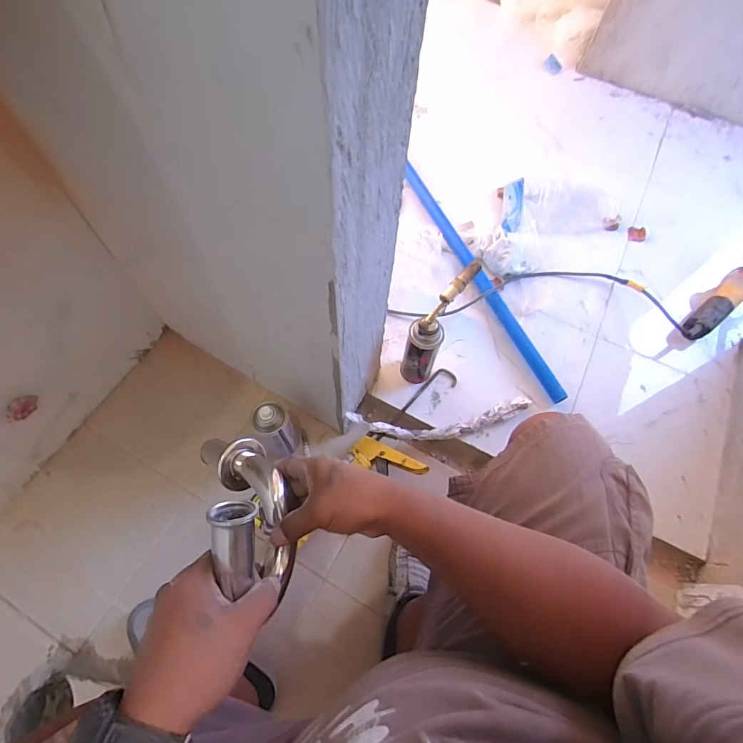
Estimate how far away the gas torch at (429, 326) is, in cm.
79.4
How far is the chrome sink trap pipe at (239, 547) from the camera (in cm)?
41.2
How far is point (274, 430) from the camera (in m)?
0.741
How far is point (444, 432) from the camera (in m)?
0.784
